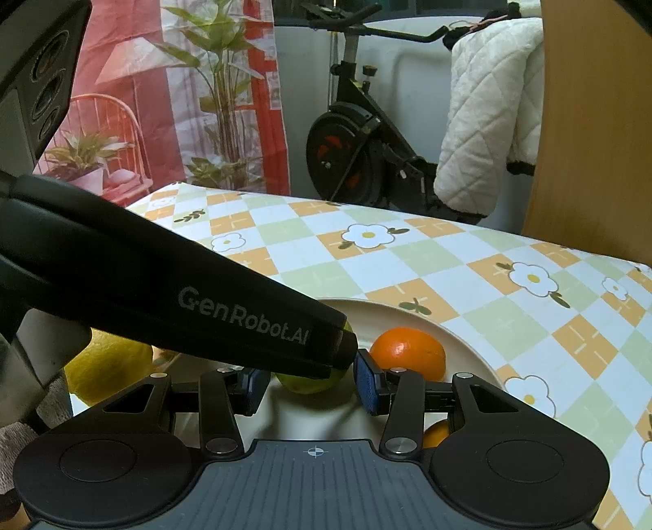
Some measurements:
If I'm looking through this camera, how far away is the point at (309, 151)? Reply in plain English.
The depth of the point at (309, 151) is 131.1 cm.
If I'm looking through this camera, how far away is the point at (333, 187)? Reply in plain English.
The depth of the point at (333, 187) is 127.3 cm.
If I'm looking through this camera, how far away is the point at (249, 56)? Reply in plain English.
The depth of the point at (249, 56) is 77.3 cm.
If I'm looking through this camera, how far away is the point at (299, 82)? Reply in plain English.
The depth of the point at (299, 82) is 122.2 cm.
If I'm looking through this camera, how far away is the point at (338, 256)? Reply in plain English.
The depth of the point at (338, 256) is 28.7 cm.
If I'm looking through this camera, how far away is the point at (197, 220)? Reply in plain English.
The depth of the point at (197, 220) is 38.7 cm.
